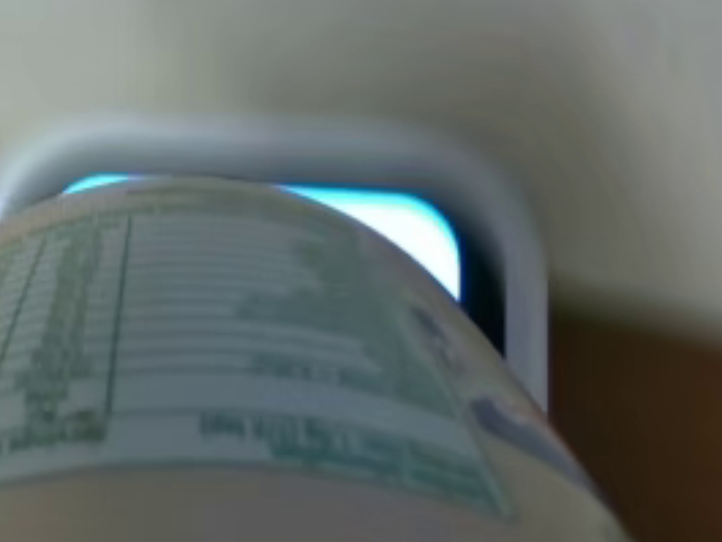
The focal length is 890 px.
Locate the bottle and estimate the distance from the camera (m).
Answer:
(202, 418), 0.061 m

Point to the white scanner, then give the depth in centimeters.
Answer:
[241,140], 13.9 centimeters

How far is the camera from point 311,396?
0.066 m

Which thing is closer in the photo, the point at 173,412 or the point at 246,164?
the point at 173,412

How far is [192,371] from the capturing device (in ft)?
0.215

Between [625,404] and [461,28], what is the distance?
104 mm

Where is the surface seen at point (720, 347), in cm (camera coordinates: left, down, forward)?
(-8.7, 2.0, 24.4)

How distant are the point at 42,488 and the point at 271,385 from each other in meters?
0.019

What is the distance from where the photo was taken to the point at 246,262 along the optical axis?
0.080 m

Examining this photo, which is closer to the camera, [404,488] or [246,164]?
[404,488]

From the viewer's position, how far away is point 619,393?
0.231m

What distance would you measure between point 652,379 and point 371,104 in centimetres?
10.0

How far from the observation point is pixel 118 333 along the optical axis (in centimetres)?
6.9

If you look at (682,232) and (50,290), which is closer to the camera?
(50,290)

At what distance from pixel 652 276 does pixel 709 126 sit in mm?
51

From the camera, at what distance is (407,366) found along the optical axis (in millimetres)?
75

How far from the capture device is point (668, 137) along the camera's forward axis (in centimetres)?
19.4

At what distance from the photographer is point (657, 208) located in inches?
8.32

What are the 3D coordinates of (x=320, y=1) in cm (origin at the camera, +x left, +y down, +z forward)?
(0.9, -5.1, 17.4)
